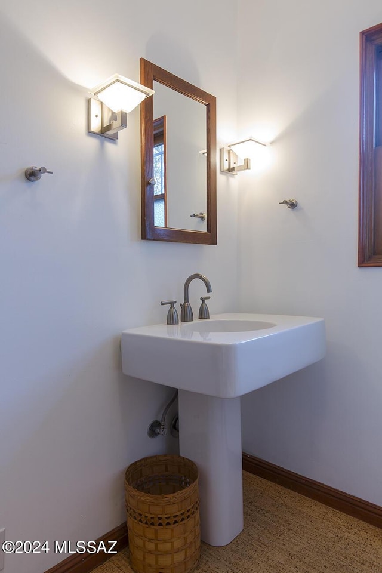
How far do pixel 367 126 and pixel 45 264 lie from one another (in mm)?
1336

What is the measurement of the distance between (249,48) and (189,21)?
0.37 metres

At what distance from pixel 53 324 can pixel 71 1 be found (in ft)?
3.52

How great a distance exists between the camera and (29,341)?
1.20 meters

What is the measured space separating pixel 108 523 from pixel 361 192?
1594 mm

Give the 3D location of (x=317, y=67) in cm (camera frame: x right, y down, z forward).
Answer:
(55, -95, 169)

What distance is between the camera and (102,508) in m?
1.40

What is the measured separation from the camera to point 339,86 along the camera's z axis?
162 centimetres

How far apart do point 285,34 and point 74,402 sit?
1828 millimetres

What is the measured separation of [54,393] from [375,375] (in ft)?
4.00

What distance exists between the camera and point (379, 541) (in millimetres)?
1466

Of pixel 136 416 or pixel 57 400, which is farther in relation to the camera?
pixel 136 416

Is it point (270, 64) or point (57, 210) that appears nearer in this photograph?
point (57, 210)

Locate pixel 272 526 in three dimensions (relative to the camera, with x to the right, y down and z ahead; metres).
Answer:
(0.33, 0.96, 1.56)

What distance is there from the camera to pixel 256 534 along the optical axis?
4.99 ft

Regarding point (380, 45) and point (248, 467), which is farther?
point (248, 467)

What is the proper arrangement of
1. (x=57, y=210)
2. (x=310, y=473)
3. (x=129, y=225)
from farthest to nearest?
(x=310, y=473) → (x=129, y=225) → (x=57, y=210)

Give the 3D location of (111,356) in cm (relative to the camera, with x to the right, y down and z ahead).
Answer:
(-29, 26, 144)

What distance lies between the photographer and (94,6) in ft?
4.46

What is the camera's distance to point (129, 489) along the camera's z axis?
1.35 m

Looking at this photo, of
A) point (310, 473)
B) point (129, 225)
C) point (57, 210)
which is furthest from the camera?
point (310, 473)

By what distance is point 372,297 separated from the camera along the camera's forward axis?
1548 mm

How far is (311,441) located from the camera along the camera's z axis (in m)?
1.75
